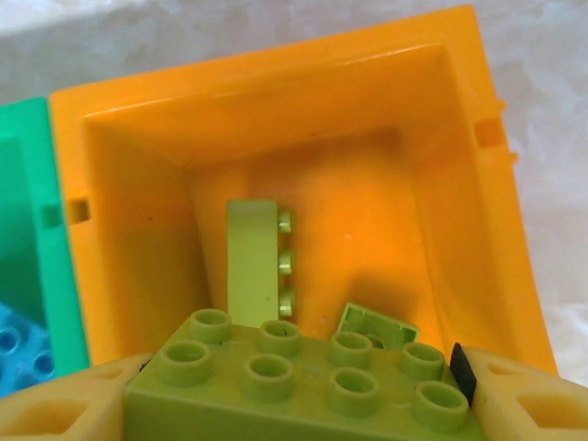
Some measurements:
Question: What margin of depth does the spot at column 426, row 223 have over the spot at column 430, row 367?
Answer: 9.4 cm

Question: If you measured from the camera, how much farther would the spot at column 220, row 172 be than the spot at column 472, row 52?
Answer: 8.1 cm

Question: Of the two, the spot at column 205, row 271 and the spot at column 337, row 355, which one is farther back?
Answer: The spot at column 205, row 271

Question: If I'm looking through this camera, how far away is the spot at column 483, row 72?
Answer: 10.6 cm

Question: How far is the spot at column 472, row 52 located from the spot at column 430, row 367?
Answer: 8.0 cm

